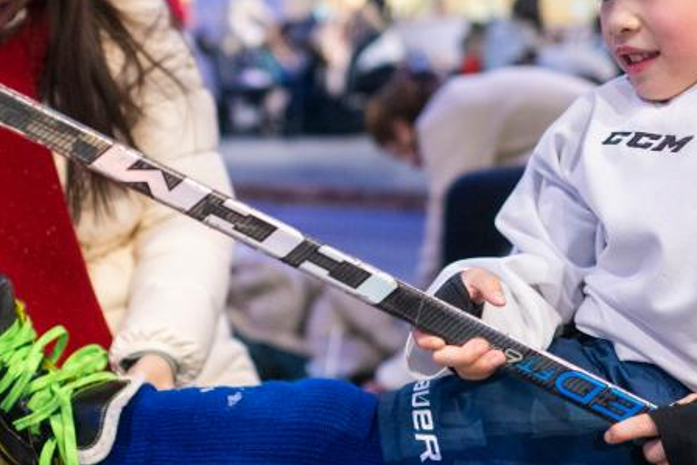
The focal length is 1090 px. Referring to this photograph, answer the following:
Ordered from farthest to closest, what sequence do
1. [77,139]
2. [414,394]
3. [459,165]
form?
1. [459,165]
2. [414,394]
3. [77,139]

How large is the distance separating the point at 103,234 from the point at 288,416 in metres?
0.45

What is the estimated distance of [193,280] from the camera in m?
1.36

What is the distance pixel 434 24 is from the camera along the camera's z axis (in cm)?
942

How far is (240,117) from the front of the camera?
27.2 feet

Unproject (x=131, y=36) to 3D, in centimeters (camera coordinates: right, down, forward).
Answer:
(-29, -26, 143)

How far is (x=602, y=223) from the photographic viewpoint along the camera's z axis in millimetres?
1110

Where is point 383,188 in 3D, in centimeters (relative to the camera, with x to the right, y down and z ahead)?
(18, -24, 584)

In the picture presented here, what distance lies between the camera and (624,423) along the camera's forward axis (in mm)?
972

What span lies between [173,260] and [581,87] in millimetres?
1570

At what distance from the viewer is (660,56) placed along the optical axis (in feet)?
3.58

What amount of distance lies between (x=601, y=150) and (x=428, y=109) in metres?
1.65

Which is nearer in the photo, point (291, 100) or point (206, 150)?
point (206, 150)

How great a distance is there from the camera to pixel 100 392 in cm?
112

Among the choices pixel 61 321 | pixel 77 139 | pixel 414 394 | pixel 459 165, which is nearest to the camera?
pixel 77 139

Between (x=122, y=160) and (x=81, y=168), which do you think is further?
(x=81, y=168)

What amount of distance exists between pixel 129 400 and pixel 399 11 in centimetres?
848

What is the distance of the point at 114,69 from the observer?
1.41 m

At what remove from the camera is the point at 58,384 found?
109cm

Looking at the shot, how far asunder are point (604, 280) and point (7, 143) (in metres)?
0.72

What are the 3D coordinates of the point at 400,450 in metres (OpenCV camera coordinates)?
(0.05, 0.21, 1.08)

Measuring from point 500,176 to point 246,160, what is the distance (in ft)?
16.6

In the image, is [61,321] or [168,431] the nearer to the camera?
[168,431]
